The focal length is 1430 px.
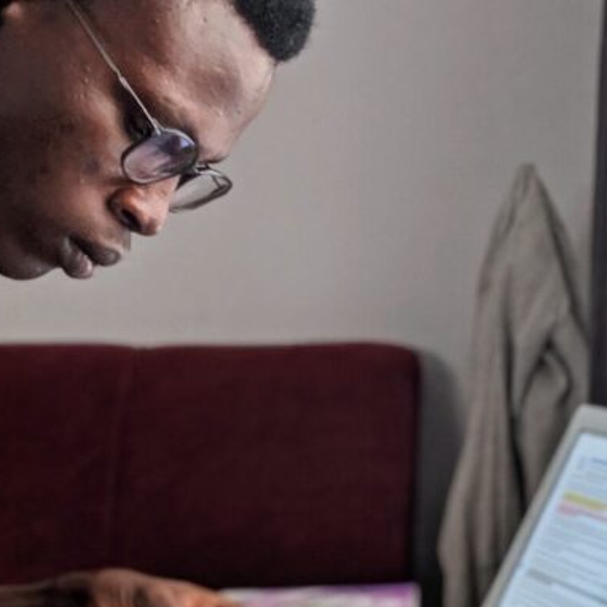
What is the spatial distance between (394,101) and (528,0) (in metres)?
0.24

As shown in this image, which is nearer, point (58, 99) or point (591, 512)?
point (58, 99)

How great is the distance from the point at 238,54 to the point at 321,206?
116cm

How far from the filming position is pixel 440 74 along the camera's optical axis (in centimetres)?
209

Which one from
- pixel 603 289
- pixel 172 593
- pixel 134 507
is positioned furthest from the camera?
pixel 134 507

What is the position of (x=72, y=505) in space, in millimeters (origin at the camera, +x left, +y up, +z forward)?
(318, -279, 1978)

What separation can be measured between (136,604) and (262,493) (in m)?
0.84

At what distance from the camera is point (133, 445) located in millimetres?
2007

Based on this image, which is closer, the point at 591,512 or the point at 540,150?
the point at 591,512

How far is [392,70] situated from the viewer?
6.91 feet

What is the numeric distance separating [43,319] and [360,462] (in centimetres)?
56

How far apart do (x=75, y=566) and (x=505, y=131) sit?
0.87 meters

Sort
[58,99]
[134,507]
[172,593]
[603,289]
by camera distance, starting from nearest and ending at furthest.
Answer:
[58,99] → [172,593] → [603,289] → [134,507]

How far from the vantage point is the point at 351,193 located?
2.12 meters

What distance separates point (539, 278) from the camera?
1943 millimetres

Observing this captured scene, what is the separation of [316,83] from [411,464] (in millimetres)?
577

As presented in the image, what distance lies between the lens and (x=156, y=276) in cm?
217

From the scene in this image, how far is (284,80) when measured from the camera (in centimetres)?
212

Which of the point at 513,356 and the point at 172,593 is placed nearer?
the point at 172,593

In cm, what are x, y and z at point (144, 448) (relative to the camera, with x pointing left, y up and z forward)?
(22, -20, 200)

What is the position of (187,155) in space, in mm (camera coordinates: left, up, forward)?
(76, 97, 948)

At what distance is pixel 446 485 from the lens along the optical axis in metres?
2.13

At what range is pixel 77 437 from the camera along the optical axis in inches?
79.0
